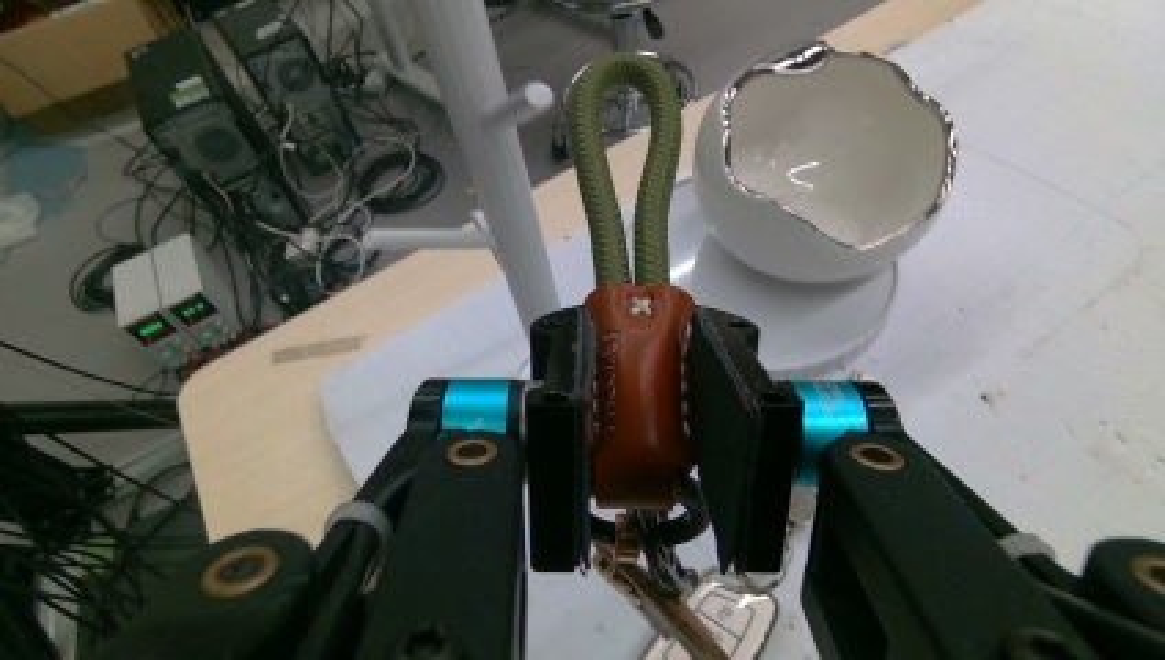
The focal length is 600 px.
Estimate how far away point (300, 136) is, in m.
1.47
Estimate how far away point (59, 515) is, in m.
1.00
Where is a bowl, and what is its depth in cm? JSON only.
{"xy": [822, 174], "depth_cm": 36.5}
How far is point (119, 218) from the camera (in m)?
1.59
